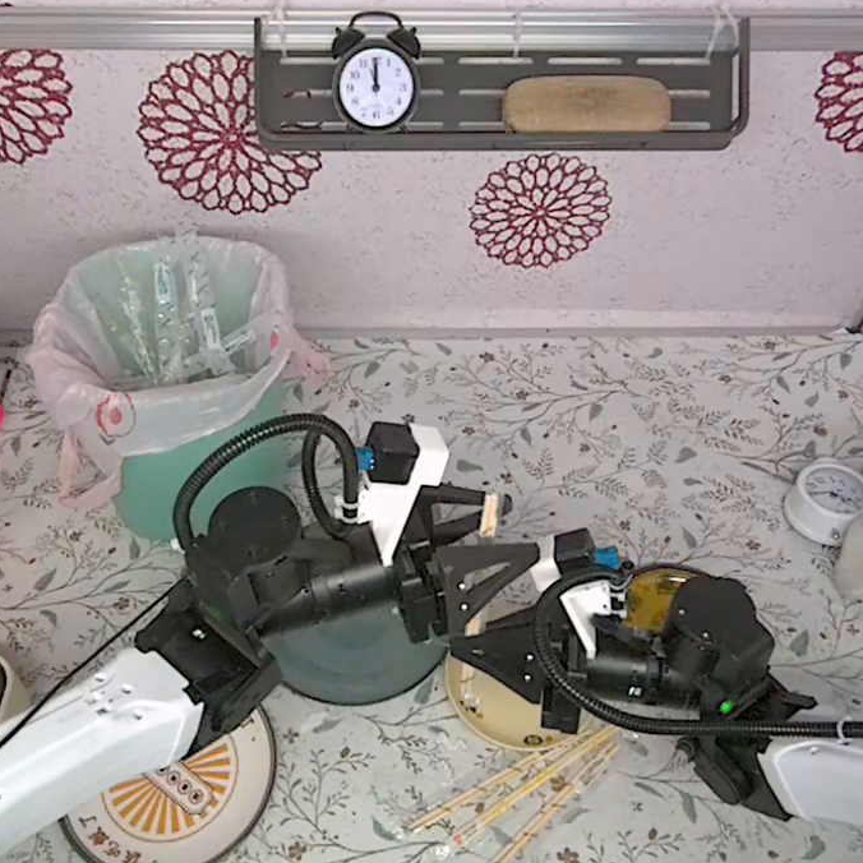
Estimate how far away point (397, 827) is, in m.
0.848
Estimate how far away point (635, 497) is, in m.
1.084
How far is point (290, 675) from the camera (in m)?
0.912
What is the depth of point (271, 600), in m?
0.602
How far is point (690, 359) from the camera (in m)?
1.222
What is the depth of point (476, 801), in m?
0.864
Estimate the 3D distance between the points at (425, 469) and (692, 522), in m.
0.562
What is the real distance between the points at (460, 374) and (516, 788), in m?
0.518
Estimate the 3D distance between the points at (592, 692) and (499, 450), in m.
0.451
